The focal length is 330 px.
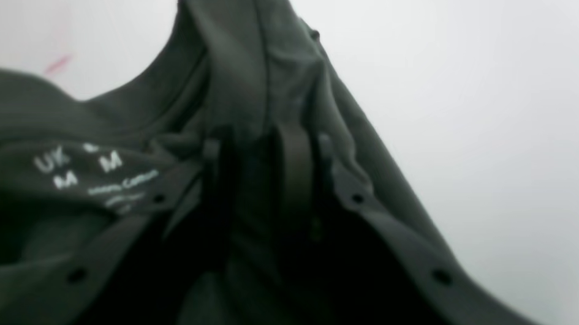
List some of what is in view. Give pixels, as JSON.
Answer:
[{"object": "t-shirt", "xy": [49, 190]}, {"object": "table", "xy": [508, 67]}]

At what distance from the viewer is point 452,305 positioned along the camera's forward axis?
5.7 centimetres

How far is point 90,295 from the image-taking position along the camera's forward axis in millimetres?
53

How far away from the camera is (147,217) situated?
7.4cm

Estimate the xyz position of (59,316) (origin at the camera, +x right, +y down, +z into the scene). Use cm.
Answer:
(-3.6, 2.4, 4.9)

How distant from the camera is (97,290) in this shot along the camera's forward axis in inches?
2.12

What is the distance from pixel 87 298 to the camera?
2.05 inches

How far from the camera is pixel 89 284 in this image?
55 millimetres

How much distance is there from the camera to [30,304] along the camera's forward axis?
50 mm

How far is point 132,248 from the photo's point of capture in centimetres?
6.4
